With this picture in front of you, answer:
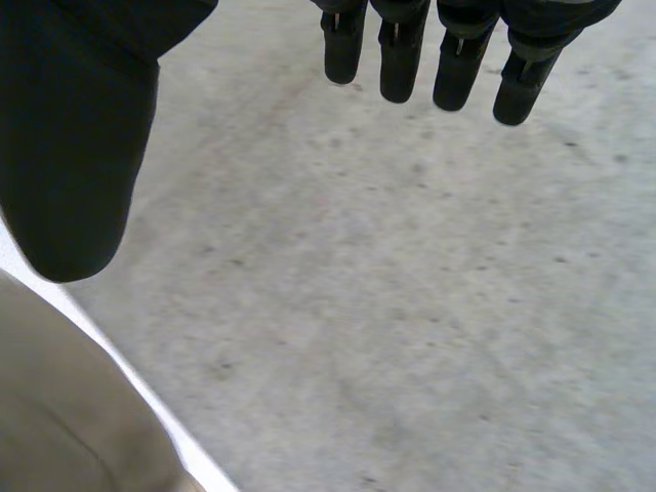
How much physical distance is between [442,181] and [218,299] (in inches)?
11.84

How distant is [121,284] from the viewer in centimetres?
47.1

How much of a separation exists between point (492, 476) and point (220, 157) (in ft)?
1.575

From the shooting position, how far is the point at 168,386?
1.491ft

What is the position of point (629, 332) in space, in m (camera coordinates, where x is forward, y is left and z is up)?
(0.464, -0.354, -0.104)

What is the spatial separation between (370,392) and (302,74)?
0.393 meters

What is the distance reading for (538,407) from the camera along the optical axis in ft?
1.480

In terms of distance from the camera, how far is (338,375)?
456 mm

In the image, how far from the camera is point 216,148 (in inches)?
19.49

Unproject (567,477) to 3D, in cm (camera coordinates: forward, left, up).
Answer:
(44.0, -26.7, -25.8)

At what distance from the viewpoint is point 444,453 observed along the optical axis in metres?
0.444

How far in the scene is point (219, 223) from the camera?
0.481 m

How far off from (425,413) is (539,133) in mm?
365

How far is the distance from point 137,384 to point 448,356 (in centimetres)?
35.2

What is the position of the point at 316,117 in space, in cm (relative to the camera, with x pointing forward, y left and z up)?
(50.1, 1.0, 15.6)

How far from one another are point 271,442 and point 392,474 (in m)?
0.138

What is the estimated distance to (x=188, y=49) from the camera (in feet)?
1.684

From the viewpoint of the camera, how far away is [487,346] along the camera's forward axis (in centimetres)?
46.1
